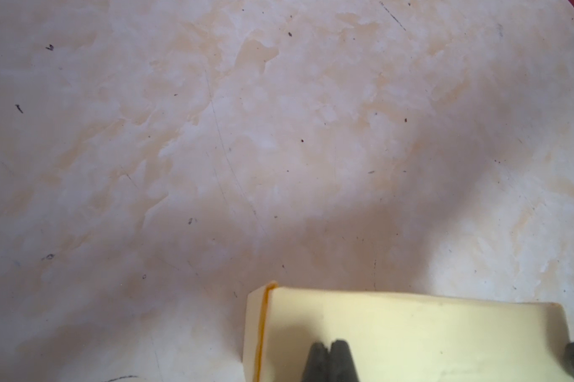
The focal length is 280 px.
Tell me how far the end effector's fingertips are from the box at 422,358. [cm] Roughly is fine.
Approximately 4 cm.
